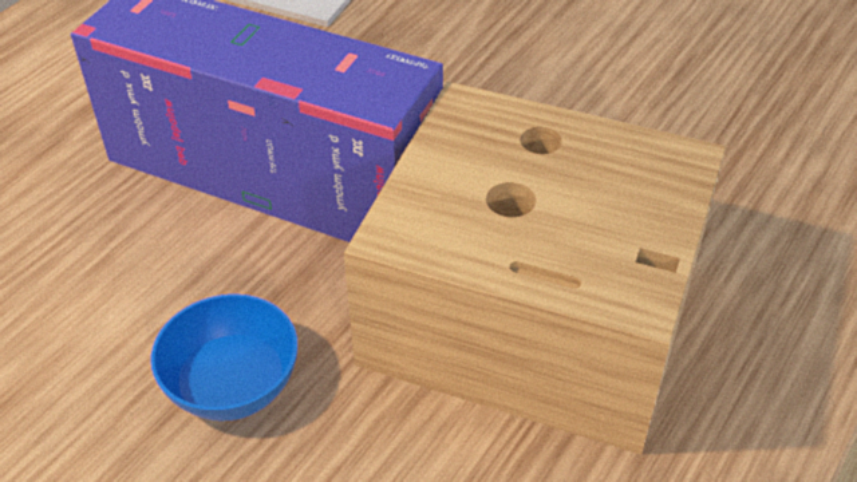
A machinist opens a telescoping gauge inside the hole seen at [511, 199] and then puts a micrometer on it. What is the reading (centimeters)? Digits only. 2
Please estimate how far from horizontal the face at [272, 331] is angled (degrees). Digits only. 64
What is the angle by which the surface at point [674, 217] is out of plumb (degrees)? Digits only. 90
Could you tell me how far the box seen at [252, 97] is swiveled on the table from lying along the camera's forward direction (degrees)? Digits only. 65
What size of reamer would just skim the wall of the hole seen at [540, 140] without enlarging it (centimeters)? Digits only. 2
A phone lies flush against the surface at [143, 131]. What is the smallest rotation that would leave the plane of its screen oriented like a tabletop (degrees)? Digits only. 90
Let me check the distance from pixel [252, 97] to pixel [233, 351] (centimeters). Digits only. 12
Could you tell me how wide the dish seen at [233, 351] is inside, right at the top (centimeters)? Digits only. 6
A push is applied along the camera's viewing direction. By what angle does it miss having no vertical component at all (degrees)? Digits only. 46
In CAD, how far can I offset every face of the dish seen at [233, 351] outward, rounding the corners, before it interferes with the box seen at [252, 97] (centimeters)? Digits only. 7
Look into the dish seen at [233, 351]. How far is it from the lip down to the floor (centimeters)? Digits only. 2
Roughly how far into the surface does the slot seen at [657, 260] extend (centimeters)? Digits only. 1
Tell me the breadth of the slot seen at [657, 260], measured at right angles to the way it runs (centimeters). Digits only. 1
